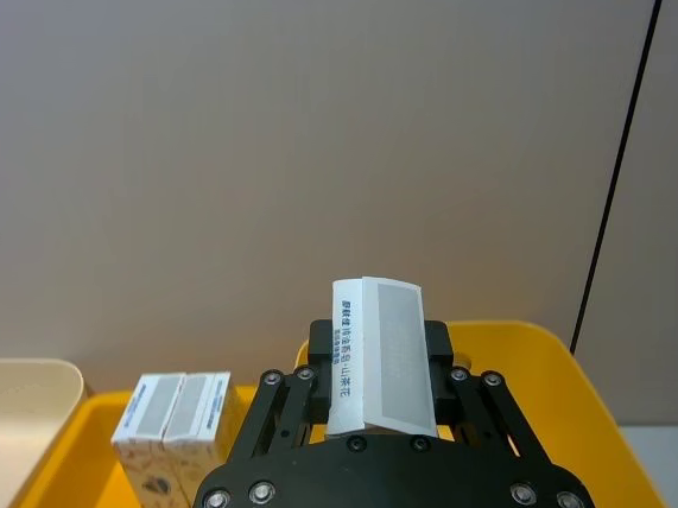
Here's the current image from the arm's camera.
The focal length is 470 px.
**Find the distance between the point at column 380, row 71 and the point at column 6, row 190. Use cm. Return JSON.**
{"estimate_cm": 27.8}

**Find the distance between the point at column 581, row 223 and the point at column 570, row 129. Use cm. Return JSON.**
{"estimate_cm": 7.1}

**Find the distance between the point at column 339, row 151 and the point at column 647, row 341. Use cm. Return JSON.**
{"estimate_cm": 29.7}

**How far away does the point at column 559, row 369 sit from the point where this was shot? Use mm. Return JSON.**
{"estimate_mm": 349}

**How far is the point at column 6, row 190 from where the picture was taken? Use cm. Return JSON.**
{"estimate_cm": 33.7}

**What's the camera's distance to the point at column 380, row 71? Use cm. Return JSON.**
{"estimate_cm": 28.1}

